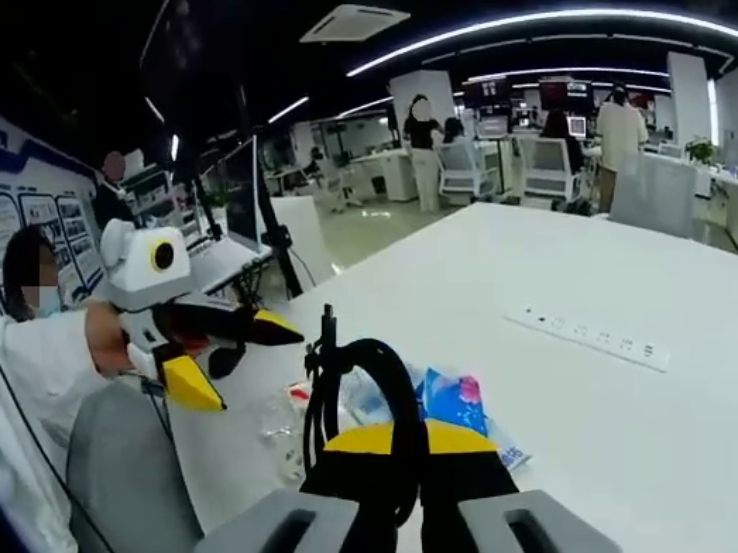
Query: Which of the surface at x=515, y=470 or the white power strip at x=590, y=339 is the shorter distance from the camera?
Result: surface at x=515, y=470
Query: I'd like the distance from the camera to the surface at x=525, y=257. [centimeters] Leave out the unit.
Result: 64.0
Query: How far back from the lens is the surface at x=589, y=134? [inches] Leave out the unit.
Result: 88.0
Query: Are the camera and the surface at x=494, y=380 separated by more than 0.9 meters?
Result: no
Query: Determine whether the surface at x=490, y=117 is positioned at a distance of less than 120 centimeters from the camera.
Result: no
